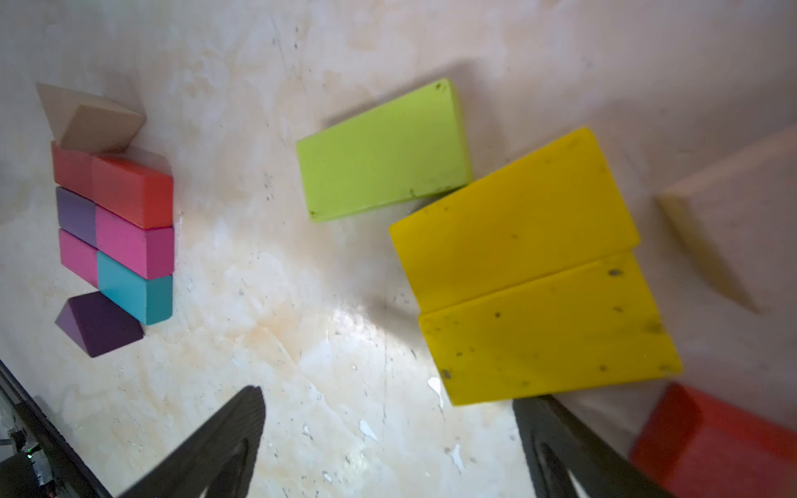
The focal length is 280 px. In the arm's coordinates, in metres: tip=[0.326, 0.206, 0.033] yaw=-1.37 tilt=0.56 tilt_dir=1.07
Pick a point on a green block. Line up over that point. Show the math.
Green block: pixel (391, 156)
Going straight down, the gripper lands at: (412, 367)
Error right in the picture ≈ -0.002 m
Error up in the picture ≈ 0.076 m
Picture right, in the arm's axes = (cos(yaw), sin(yaw)) = (cos(-1.37), sin(-1.37)) = (0.199, -0.980)
Picture up, in the arm's axes = (-sin(yaw), cos(yaw)) = (0.980, 0.199)
Move = error right × picture right + error up × picture up = -0.002 × (0.199, -0.980) + 0.076 × (0.980, 0.199) = (0.074, 0.017) m
Target = tip + move = (0.326, 0.206) + (0.074, 0.017) = (0.400, 0.223) m
Distance to move = √(0.074² + 0.017²) = 0.076 m
Lined up to begin with (within 0.02 m)? 0.076 ≥ 0.02, so no
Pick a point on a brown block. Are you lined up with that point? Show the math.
Brown block: pixel (95, 127)
Going straight down, the gripper lands at: (412, 367)
Error right in the picture ≈ -0.186 m
Error up in the picture ≈ 0.101 m
Picture right, in the arm's axes = (cos(yaw), sin(yaw)) = (cos(-1.37), sin(-1.37)) = (0.199, -0.980)
Picture up, in the arm's axes = (-sin(yaw), cos(yaw)) = (0.980, 0.199)
Move = error right × picture right + error up × picture up = -0.186 × (0.199, -0.980) + 0.101 × (0.980, 0.199) = (0.062, 0.202) m
Target = tip + move = (0.326, 0.206) + (0.062, 0.202) = (0.388, 0.408) m
Distance to move = √(0.062² + 0.202²) = 0.211 m
Lined up (within 0.02 m)? 0.211 ≥ 0.02, so no
